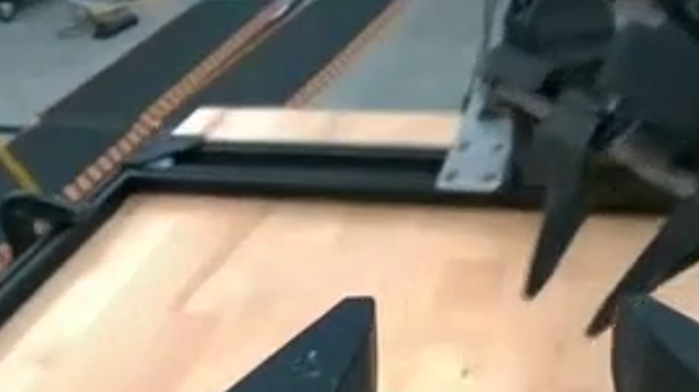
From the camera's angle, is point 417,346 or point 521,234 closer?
point 417,346

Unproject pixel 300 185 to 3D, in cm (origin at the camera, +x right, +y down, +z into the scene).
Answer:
(-4.0, -0.9, 72.1)

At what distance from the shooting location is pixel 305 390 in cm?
7.8

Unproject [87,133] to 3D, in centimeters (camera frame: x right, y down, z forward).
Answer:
(-91.0, -21.8, 302.3)

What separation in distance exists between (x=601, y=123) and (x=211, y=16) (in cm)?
386.8

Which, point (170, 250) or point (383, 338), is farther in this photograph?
point (170, 250)

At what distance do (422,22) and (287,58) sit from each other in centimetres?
63.7

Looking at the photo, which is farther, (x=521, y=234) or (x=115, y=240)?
(x=115, y=240)

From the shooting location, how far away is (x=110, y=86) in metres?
3.42

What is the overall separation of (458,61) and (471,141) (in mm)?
2545

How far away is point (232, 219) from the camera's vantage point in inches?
28.01

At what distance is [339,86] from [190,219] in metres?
2.46

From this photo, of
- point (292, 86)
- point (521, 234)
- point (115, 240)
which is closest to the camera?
point (521, 234)

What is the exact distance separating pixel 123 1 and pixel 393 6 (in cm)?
148.8

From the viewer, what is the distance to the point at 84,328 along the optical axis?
0.60 metres

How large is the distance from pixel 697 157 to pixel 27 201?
1.791 feet

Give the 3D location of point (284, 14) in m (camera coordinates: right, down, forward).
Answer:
(-0.295, -0.852, 3.987)

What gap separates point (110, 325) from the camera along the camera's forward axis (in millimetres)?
604

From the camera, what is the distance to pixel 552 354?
0.52m

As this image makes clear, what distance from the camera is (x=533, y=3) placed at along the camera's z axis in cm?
58.1

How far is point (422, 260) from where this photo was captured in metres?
0.62

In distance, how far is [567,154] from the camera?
1.218ft

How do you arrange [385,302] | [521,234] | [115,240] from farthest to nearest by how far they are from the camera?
[115,240]
[521,234]
[385,302]
